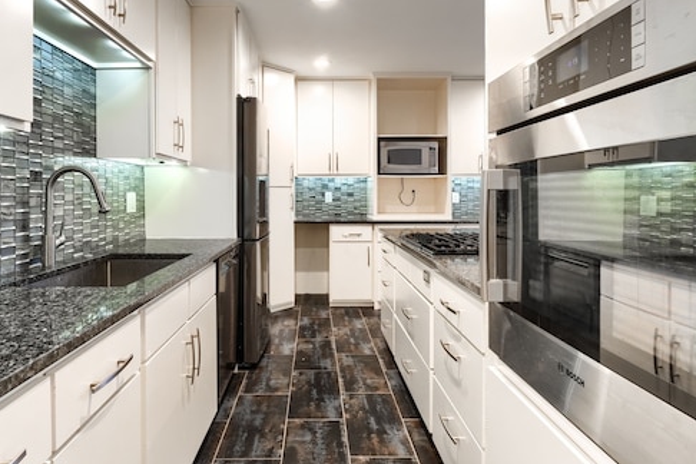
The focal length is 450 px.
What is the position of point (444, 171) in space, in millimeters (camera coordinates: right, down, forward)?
(1050, -678, 4956)

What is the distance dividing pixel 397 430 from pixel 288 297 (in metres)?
2.41

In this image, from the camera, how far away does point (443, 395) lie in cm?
188

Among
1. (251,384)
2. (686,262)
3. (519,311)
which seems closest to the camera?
(686,262)

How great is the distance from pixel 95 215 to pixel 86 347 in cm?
148

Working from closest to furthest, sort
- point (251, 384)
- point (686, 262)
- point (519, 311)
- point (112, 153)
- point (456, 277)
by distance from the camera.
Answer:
point (686, 262) < point (519, 311) < point (456, 277) < point (112, 153) < point (251, 384)

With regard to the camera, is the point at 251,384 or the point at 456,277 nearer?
the point at 456,277

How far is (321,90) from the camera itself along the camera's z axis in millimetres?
4831

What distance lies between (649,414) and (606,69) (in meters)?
0.51

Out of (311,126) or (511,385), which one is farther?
(311,126)

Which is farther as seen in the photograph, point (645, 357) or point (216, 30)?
point (216, 30)

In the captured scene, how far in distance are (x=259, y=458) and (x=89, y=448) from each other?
119 centimetres

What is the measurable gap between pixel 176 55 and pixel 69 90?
2.40ft

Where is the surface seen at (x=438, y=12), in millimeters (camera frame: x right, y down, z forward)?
(646, -1579, 3169)

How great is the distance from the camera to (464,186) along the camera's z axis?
527 centimetres

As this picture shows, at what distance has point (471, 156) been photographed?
4.96m

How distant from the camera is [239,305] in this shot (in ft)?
9.79

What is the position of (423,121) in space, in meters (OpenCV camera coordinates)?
(0.88, -1.33, 5.31)

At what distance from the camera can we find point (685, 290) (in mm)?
607

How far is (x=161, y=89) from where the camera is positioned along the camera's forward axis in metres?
2.24

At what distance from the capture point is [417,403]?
2.40 meters

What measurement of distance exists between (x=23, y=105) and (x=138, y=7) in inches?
39.7

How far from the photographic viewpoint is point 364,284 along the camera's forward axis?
4.74 m
